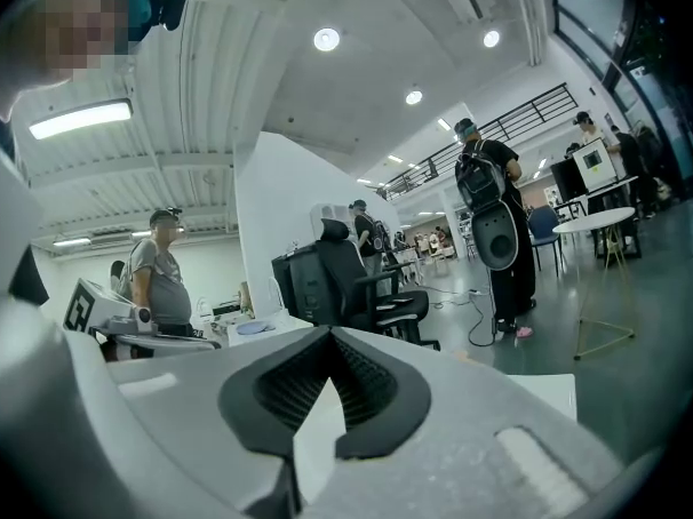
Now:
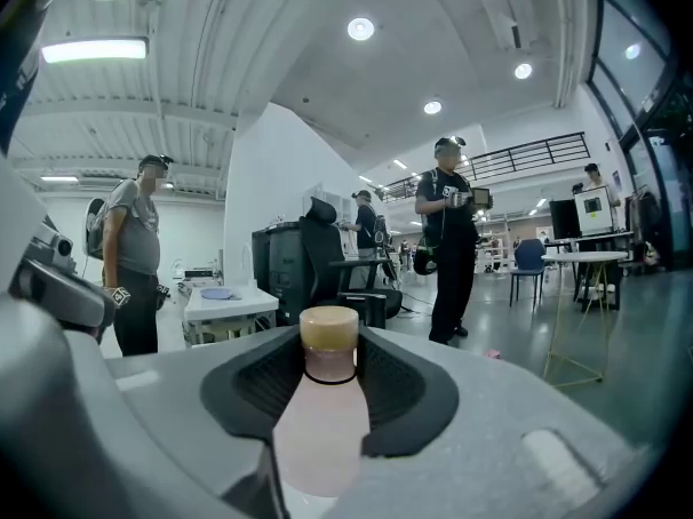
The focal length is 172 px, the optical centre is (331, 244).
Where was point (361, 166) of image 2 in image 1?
[357, 170]
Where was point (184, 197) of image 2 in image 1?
[196, 237]
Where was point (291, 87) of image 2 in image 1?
[275, 112]
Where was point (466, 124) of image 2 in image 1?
[449, 105]
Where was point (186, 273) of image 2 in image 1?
[215, 311]
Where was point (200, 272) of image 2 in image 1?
[228, 307]
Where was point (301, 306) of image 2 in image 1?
[333, 324]
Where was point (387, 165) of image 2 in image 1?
[382, 162]
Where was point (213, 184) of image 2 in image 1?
[221, 220]
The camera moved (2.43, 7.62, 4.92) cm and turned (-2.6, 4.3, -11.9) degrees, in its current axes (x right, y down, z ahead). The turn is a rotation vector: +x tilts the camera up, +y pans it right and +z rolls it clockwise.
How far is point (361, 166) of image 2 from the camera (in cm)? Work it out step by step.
In image 1: (357, 170)
Lens distortion: small
Corrected for the turn = (357, 170) rotated by (2.6, -4.3, 11.9) degrees = (360, 167)
Parallax in x = 360 - 361 = -1 px, too small to triangulate
Depth ~ 691.8 cm
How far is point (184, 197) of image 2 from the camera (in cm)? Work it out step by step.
In image 1: (196, 237)
Lens distortion: too large to triangulate
Depth ~ 347.6 cm
